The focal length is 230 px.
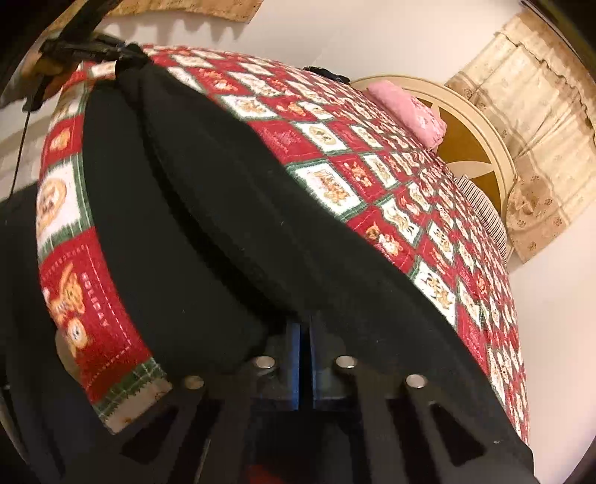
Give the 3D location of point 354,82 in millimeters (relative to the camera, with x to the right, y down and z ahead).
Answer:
(425, -1338, 1399)

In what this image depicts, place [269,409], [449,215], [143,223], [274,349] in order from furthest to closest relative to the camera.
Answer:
[449,215] > [143,223] > [274,349] > [269,409]

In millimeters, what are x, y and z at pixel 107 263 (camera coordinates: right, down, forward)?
(-108, 6, 96)

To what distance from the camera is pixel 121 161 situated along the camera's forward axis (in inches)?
4.89

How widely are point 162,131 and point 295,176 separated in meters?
0.144

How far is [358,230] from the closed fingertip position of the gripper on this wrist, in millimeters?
142

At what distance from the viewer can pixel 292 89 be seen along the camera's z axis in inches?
17.48

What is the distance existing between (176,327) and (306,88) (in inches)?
25.08

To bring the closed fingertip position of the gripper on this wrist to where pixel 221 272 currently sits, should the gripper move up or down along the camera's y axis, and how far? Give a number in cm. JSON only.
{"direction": "up", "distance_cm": 2.6}

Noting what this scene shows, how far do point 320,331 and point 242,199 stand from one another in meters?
0.098

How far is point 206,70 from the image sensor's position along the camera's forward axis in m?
0.312

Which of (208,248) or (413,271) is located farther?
(413,271)

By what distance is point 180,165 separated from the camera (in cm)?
13.7

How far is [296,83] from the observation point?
50.3cm

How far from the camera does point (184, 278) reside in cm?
11.4

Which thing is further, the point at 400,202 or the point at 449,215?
the point at 449,215

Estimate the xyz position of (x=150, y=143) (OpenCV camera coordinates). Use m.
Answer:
(-0.122, -0.091, 0.144)

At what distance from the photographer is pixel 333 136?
36.7 centimetres

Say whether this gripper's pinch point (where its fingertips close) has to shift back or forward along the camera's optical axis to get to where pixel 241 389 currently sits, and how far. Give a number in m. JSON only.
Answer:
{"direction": "back", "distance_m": 0.070}

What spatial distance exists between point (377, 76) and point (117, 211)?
6.359 feet

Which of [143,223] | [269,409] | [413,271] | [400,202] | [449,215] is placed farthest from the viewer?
[449,215]

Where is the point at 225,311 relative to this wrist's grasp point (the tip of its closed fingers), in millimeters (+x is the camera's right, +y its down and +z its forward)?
(-41, -6, -14)

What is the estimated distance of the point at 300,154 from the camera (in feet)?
0.892

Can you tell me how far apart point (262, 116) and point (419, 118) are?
1220 mm

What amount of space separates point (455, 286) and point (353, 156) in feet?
0.877

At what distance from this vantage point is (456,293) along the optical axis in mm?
279
